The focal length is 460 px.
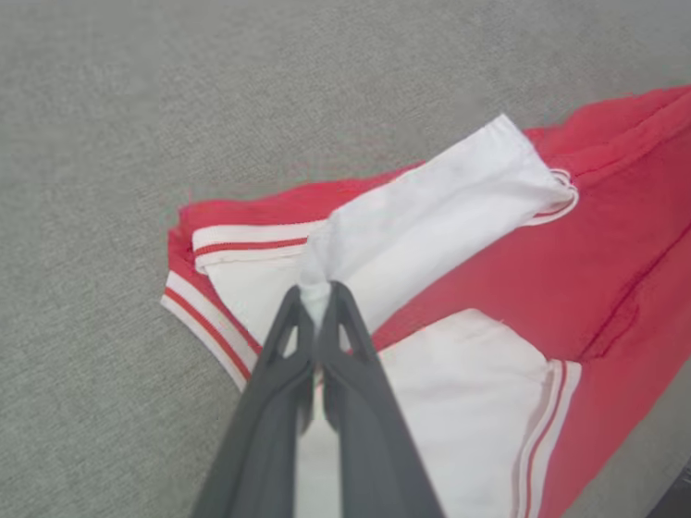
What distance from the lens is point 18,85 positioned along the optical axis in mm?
245

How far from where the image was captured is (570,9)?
37.8 cm

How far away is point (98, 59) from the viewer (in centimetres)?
26.3

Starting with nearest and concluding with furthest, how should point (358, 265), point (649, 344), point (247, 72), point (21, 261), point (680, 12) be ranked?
1. point (358, 265)
2. point (21, 261)
3. point (649, 344)
4. point (247, 72)
5. point (680, 12)

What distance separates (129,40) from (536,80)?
0.274 metres

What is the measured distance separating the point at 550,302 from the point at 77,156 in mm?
261

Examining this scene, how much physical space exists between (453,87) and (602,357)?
18.9cm

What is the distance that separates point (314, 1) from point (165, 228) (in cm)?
20.7

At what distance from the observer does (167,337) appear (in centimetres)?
20.1

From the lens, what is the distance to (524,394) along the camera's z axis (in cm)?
21.6

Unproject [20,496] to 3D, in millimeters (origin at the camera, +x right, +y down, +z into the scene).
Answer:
(-123, 90, 165)

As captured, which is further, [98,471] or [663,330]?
[663,330]

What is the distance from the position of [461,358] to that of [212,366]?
114 millimetres

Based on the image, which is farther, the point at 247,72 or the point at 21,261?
the point at 247,72

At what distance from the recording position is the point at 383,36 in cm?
31.5

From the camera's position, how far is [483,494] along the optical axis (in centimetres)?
20.0

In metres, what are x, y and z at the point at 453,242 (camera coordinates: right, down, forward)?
(0.036, -0.006, 0.151)

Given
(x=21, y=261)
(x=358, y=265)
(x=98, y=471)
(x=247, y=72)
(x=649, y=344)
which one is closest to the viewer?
(x=358, y=265)

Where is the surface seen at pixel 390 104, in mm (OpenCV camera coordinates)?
(29, -97, 287)

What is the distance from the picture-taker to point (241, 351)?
0.658 feet

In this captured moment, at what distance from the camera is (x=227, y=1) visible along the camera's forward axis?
1.003 feet

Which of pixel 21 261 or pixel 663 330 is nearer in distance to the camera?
pixel 21 261

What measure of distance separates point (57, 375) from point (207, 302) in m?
0.067
